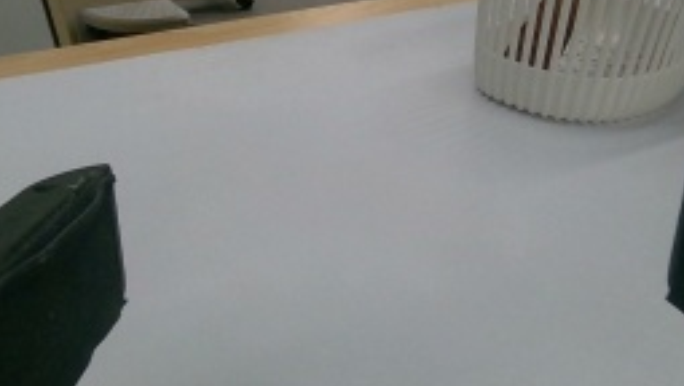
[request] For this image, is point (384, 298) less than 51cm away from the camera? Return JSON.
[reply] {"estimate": true}
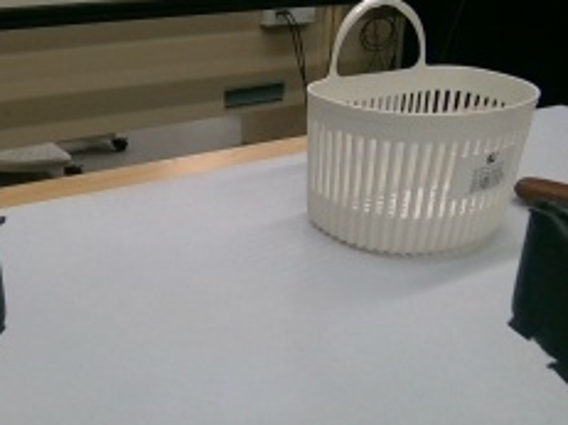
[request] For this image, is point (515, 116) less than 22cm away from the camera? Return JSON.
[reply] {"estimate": false}
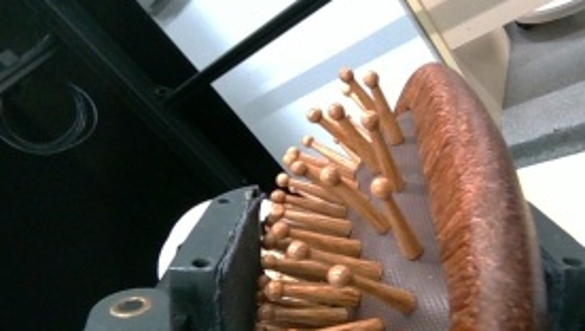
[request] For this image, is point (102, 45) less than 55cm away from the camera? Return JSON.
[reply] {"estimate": false}
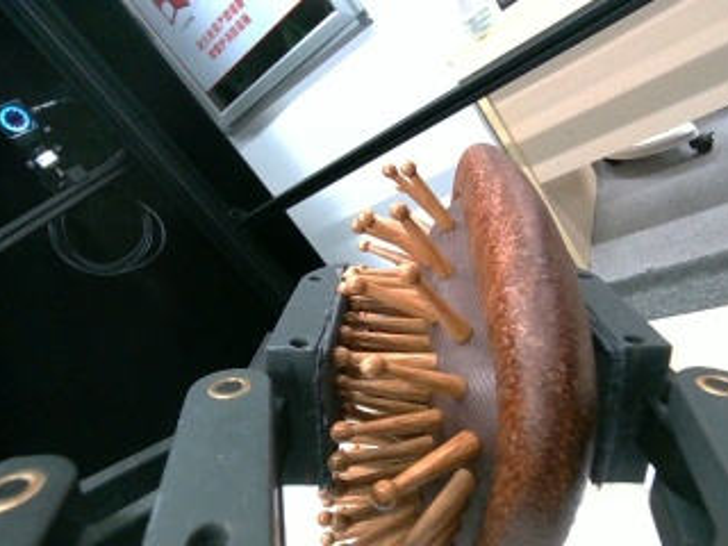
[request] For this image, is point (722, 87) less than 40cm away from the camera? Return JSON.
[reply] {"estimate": false}
